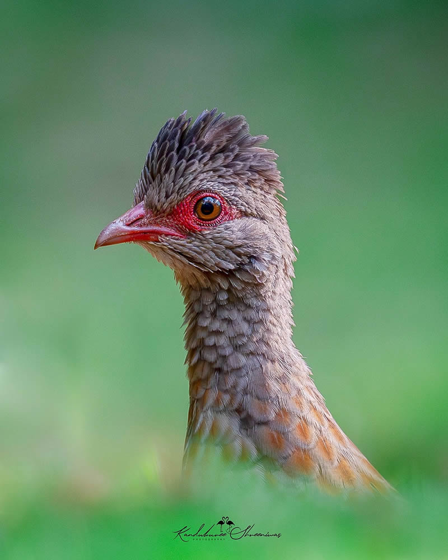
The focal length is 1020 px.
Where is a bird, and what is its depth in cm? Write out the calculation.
Pixel: (237, 304)
Edges: (176, 120), (304, 486)
Span in the image = √((304 - 176)² + (486 - 120)²) = 388 px
Real span ≈ 11.3 cm
Depth = focal length × real span / span in the image = 1020 × 11.3 / 388 = 29.7 cm
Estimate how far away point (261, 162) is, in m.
0.298
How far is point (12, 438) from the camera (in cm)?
34.8
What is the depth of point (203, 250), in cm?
29.6
